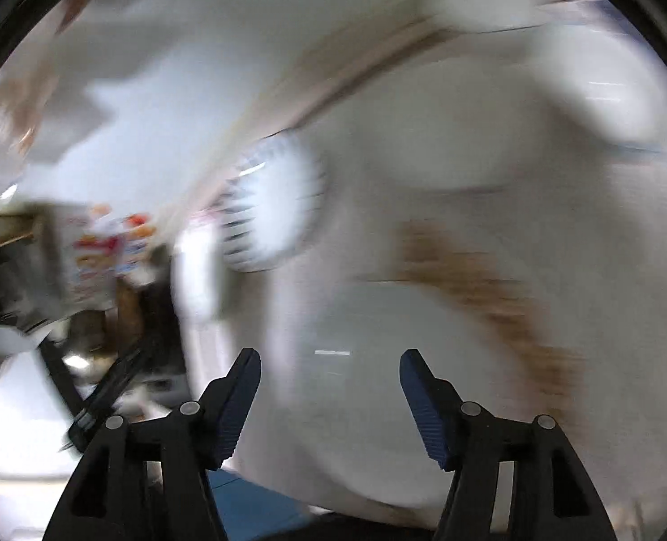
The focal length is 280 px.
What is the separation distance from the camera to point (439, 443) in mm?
70

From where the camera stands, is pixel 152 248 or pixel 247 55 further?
pixel 152 248

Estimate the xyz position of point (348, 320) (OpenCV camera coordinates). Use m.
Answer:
(0.017, 0.056, 0.308)

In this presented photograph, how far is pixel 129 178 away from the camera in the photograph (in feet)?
1.17

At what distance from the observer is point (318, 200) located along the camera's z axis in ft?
1.10

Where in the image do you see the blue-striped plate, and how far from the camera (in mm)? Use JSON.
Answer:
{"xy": [273, 211], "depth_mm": 383}

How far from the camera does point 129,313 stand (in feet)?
1.48

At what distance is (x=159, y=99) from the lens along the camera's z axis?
24.3cm

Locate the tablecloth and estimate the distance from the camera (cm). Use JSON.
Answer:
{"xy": [488, 291], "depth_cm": 22.2}

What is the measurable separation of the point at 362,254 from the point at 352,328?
0.271 feet

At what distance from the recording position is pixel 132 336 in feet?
1.44

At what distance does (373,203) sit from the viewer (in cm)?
29.2

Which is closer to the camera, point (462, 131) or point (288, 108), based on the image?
point (462, 131)

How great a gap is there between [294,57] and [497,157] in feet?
0.83

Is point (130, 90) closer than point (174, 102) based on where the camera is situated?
Yes

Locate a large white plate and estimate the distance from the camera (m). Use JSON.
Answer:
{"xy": [354, 403], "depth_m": 0.300}

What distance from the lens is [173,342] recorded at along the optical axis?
0.54 meters

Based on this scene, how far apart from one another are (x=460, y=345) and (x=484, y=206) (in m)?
0.13

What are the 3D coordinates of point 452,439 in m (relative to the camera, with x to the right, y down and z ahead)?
(0.036, 0.050, 0.066)

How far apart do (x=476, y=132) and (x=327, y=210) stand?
193mm
